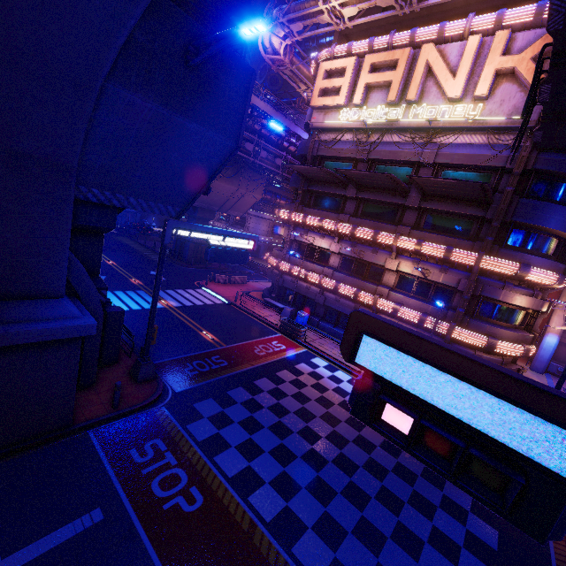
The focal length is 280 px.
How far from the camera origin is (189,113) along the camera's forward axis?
30.3ft

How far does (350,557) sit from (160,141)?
14036 mm

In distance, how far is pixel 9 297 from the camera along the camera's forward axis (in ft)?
25.0

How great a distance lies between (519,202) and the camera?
54.4ft

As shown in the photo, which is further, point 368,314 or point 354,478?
point 354,478

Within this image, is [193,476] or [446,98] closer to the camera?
[193,476]

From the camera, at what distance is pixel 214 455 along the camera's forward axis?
10094 millimetres

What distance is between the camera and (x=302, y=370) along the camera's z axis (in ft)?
58.2

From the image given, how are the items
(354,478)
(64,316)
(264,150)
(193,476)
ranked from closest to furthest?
(64,316), (193,476), (354,478), (264,150)

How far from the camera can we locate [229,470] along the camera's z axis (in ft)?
31.8

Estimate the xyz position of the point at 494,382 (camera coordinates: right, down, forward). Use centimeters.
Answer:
(258, 121, 345)

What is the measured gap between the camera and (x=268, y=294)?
2972 cm

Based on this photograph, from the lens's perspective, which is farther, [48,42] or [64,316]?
[64,316]

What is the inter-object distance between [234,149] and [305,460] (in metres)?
12.3

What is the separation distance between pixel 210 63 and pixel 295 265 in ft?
60.0

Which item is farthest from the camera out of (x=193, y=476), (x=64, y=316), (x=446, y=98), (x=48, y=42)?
(x=446, y=98)

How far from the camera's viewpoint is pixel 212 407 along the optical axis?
1248 cm

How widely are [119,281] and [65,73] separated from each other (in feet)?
70.1

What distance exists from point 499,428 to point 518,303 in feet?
59.1

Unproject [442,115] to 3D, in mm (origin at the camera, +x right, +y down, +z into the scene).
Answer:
(10224, -10733, 18125)

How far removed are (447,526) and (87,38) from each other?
662 inches

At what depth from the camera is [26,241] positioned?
7.52 metres

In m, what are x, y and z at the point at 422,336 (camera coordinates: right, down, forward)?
(1.98, 0.76, 4.03)
